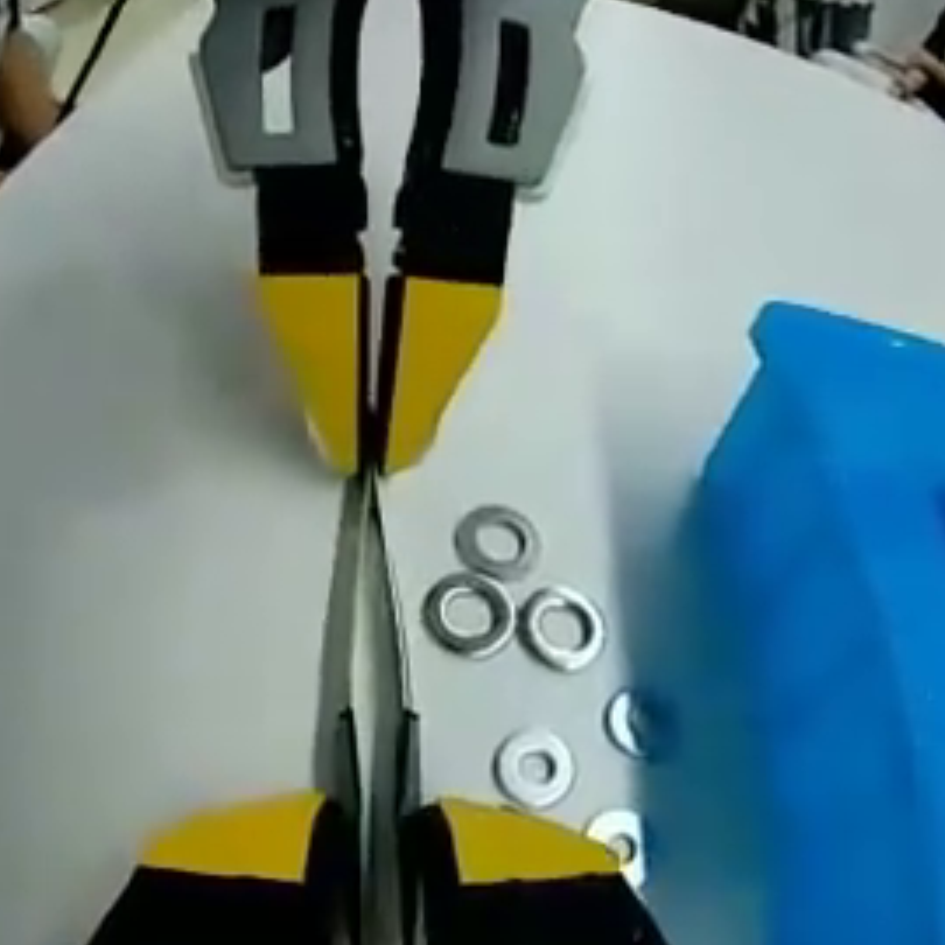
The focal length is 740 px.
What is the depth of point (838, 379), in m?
0.157
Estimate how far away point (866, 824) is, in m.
0.092
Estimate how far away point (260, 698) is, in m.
0.135
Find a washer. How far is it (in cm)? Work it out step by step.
Location: (463, 589)
Edge pixels: (425, 614), (512, 614)
Apparent span = 512 - 425 = 87 px
True span ~ 1.9 cm
Depth = focal length * true span / apparent span = 740 * 1.9 / 87 = 16.2 cm
